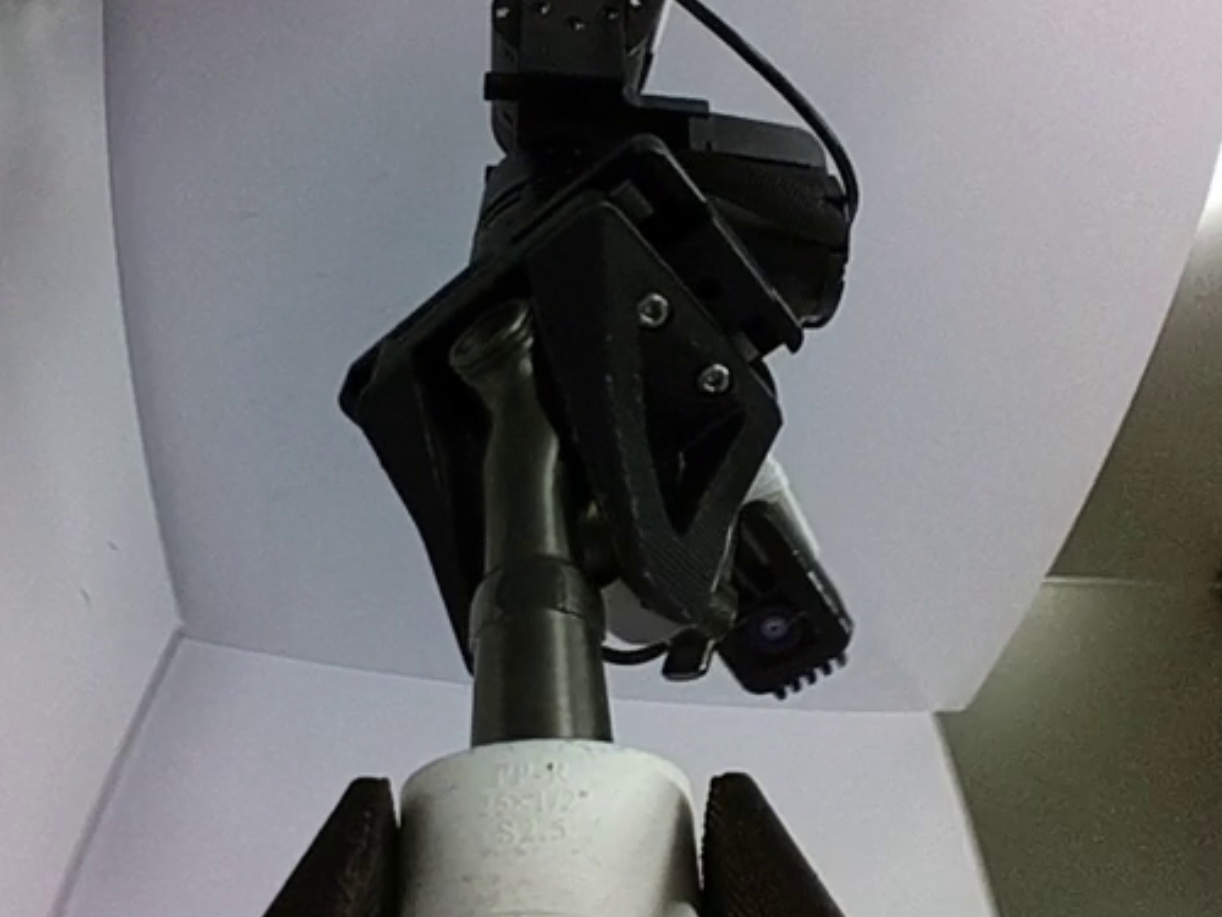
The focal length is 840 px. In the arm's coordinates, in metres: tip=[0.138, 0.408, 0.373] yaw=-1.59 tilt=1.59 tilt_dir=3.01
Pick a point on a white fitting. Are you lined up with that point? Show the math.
White fitting: pixel (548, 849)
Spot straight below the gripper: left of the picture
Offset right in the picture ~ 0.013 m
Offset up in the picture ~ 0.012 m
Picture right, in the arm's axes = (cos(yaw), sin(yaw)) = (cos(-1.59), sin(-1.59)) = (-0.019, -1.000)
Picture up, in the arm's axes = (-sin(yaw), cos(yaw)) = (1.000, -0.019)
Move = offset right * picture right + offset up * picture up = 0.013 * (-0.019, -1.000) + 0.012 * (1.000, -0.019) = (0.012, -0.013) m
New position = tip + move = (0.138, 0.408) + (0.012, -0.013) = (0.150, 0.395) m
Length of the move = sqrt(0.012**2 + (-0.013)**2) = 0.018 m
Lined up (within 0.02 m)? 0.018 < 0.02, so yes
